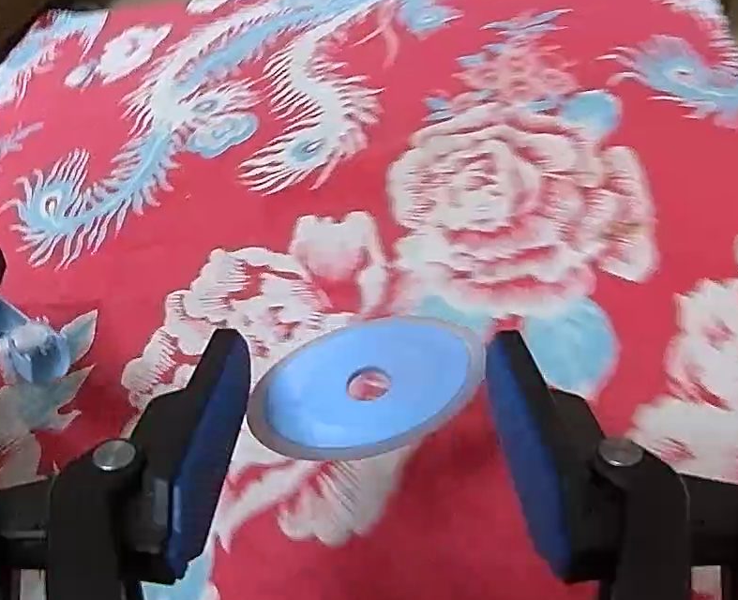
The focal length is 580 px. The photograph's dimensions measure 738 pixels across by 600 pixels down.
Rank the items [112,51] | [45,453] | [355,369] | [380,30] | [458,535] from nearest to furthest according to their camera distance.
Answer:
[355,369]
[458,535]
[45,453]
[380,30]
[112,51]

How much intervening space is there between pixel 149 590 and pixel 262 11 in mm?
364

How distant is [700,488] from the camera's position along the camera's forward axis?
7.5 centimetres

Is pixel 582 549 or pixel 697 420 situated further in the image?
pixel 697 420

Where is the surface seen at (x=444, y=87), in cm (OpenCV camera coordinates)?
(3.9, -10.9, 28.3)

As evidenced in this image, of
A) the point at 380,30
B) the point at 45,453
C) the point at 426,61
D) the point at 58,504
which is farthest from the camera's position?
the point at 380,30

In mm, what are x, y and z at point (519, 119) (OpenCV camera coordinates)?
(73, -85, 261)

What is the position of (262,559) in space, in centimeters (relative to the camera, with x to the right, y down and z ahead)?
(-3.4, 8.5, 17.1)

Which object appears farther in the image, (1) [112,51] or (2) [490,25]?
(1) [112,51]

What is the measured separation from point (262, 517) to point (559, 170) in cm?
18.3

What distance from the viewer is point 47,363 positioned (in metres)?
0.16

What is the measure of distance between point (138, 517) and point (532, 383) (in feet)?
0.23

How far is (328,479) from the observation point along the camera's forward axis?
18.3cm

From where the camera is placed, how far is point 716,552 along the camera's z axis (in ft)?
0.22

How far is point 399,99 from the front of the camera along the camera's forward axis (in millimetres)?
284

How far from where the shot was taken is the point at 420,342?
13.4cm

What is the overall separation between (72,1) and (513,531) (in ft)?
7.83

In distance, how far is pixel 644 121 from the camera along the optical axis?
0.25m

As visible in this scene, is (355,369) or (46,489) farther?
(355,369)

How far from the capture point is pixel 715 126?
23.6 cm

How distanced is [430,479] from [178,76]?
29.3cm

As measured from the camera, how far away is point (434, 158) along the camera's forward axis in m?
0.25

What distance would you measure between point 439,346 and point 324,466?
2.98 inches
